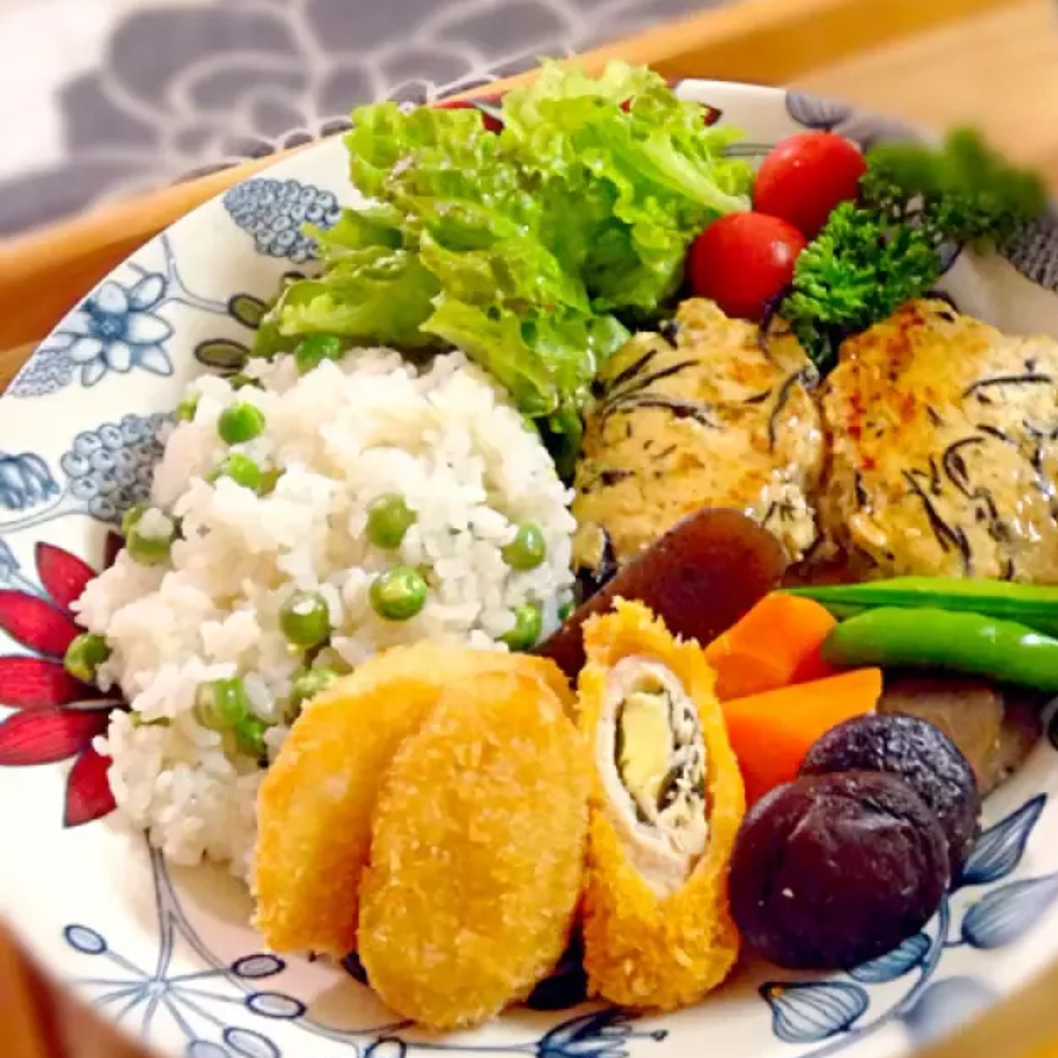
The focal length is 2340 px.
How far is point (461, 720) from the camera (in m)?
0.41
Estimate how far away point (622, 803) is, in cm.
42.8
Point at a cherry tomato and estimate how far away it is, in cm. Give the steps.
Location: (745, 261)
Opposite edges: (694, 292), (796, 231)
Size in the image = sqrt((796 - 694)^2 + (292 - 231)^2) = 119 px
Real size: about 2.6 cm
Distance = focal length * real size / size in the image = 2340 * 2.6 / 119 = 51.1 cm
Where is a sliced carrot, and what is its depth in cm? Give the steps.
Location: (793, 723)
Opposite edges: (737, 757), (879, 671)
Size in the image = sqrt((879 - 737)^2 + (757 - 671)^2) = 166 px
Real size: about 3.2 cm
Distance = focal length * real size / size in the image = 2340 * 3.2 / 166 = 45.1 cm
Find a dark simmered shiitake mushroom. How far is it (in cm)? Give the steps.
Location: (837, 870)
Opposite edges: (733, 918), (940, 825)
Size in the image = sqrt((940 - 733)^2 + (918 - 825)^2) = 227 px
Real size: about 4.0 cm
Distance = focal length * real size / size in the image = 2340 * 4.0 / 227 = 41.2 cm
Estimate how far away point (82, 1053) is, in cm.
41.9
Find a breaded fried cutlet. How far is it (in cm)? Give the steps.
Location: (655, 816)
Opposite edges: (645, 606), (666, 1009)
Size in the image = sqrt((666 - 645)^2 + (1009 - 606)^2) = 404 px
Real size: about 7.4 cm
Distance = focal length * real size / size in the image = 2340 * 7.4 / 404 = 42.9 cm
